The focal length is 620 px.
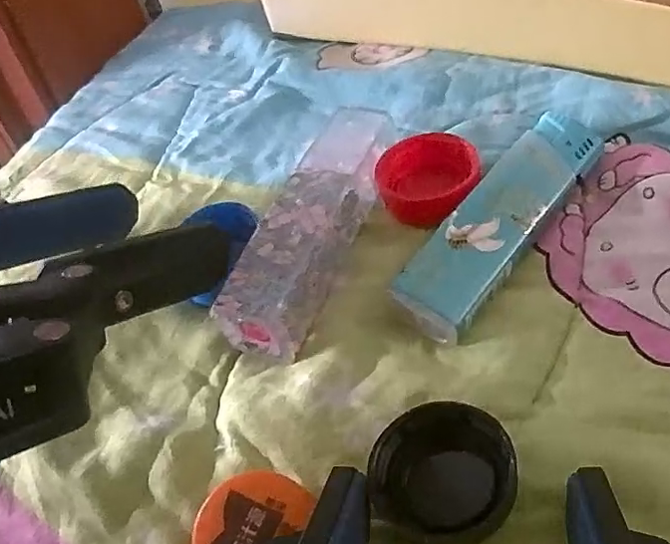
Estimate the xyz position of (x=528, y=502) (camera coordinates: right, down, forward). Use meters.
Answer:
(0.039, 0.049, 0.118)

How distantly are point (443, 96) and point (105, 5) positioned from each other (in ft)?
0.729

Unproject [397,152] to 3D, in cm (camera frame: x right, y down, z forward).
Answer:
(1.8, -3.6, 18.3)

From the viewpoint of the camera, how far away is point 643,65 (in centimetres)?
19.0

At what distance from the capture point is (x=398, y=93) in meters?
0.219

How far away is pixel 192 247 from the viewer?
0.511ft

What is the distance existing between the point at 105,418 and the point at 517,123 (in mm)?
158

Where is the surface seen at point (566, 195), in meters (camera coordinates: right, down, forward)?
(0.065, -0.022, 0.165)

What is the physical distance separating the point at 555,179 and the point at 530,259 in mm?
25

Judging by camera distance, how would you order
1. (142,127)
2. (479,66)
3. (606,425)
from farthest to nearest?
(142,127) → (479,66) → (606,425)

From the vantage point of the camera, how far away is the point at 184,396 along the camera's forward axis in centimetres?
16.1

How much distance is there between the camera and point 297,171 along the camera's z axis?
17.7 cm

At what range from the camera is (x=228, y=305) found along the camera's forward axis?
154 mm

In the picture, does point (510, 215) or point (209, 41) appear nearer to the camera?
point (510, 215)

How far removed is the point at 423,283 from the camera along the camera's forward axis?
0.491 feet

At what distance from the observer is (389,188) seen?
0.573 ft

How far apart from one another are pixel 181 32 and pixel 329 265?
214 millimetres

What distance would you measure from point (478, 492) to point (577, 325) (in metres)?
0.051

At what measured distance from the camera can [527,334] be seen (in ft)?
0.472

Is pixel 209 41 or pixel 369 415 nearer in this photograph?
pixel 369 415

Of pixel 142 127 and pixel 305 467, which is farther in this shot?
pixel 142 127

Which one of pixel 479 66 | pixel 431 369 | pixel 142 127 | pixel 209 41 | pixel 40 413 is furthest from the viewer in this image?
pixel 209 41

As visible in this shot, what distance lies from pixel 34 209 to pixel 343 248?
9.8 centimetres
